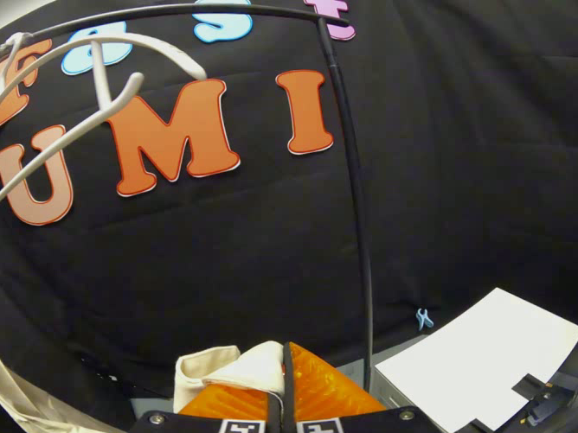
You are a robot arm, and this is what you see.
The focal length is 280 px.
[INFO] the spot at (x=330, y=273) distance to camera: 0.961m
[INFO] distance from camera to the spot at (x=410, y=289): 1.159m
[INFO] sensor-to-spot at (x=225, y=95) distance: 0.693m
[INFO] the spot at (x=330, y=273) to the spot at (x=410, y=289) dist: 0.489m
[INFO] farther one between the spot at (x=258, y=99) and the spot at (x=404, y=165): the spot at (x=404, y=165)
